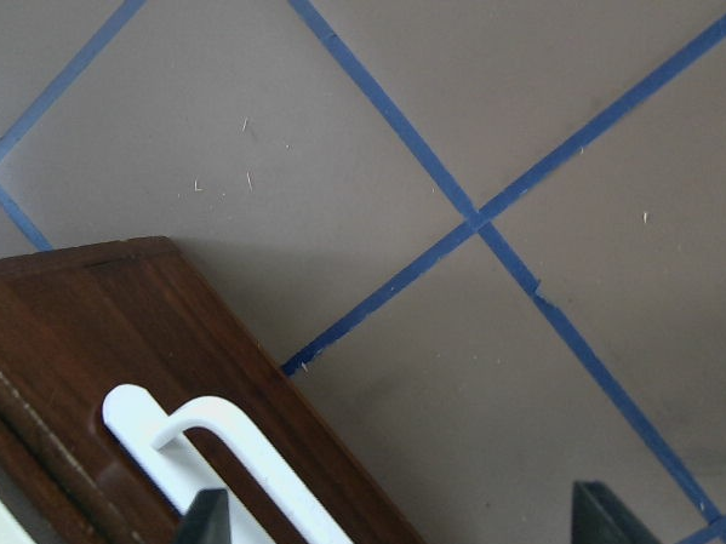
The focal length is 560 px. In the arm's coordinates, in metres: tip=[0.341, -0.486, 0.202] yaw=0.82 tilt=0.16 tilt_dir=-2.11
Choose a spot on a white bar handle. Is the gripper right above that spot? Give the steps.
White bar handle: at (211, 412)
Where the gripper would land: (424, 342)
Error right in the image: about -0.072 m
Error up in the image: about 0.008 m (measured parallel to the ground, though from here the point appears below the landing spot)
Image right, in the arm's axes = (cos(yaw), sin(yaw)) = (cos(0.82), sin(0.82)) = (0.682, 0.731)
Image up, in the arm's axes = (-sin(yaw), cos(yaw)) = (-0.731, 0.682)
Move = error right * image right + error up * image up = -0.072 * (0.682, 0.731) + 0.008 * (-0.731, 0.682) = (-0.055, -0.047) m
New position = tip + move = (0.341, -0.486) + (-0.055, -0.047) = (0.286, -0.533) m
Length of the move = sqrt((-0.055)^2 + (-0.047)^2) = 0.072 m
Lined up (within 0.02 m)? 0.072 >= 0.02, so no
